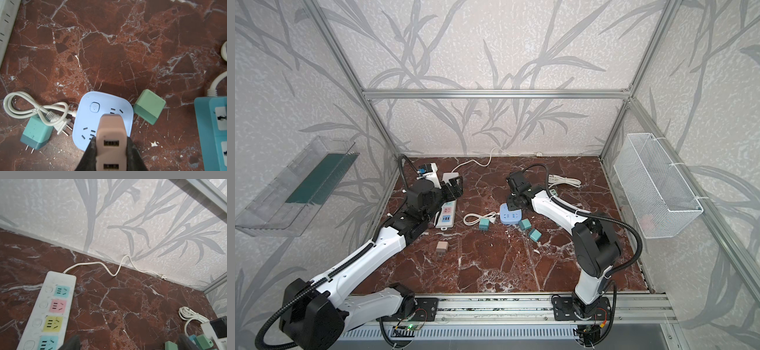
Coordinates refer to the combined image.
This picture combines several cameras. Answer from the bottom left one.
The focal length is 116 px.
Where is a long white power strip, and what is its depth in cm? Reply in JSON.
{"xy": [48, 315], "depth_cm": 27.8}
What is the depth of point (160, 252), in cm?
57.5
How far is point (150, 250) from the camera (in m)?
0.561
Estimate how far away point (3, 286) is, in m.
0.297
